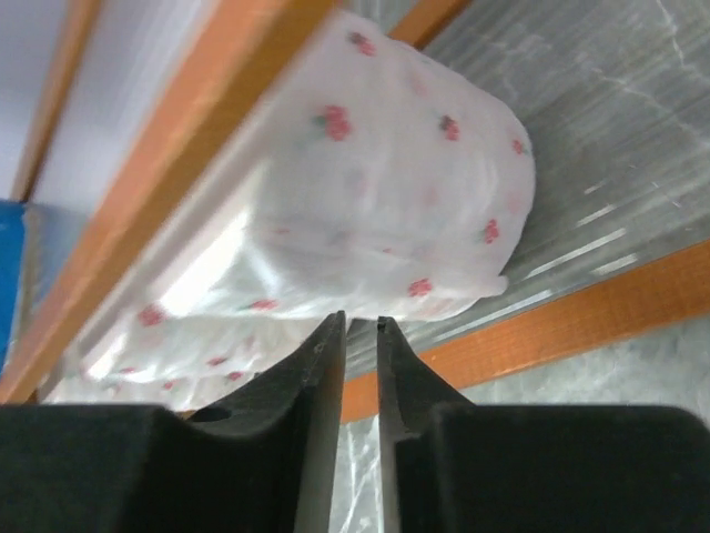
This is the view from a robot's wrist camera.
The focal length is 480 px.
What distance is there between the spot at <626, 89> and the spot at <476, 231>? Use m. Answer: approximately 0.085 metres
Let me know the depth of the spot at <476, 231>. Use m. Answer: approximately 0.165 metres
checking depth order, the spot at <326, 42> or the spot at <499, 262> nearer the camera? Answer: the spot at <326, 42>
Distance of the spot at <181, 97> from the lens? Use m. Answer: approximately 0.090 metres
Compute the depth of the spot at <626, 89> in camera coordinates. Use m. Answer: approximately 0.179 metres
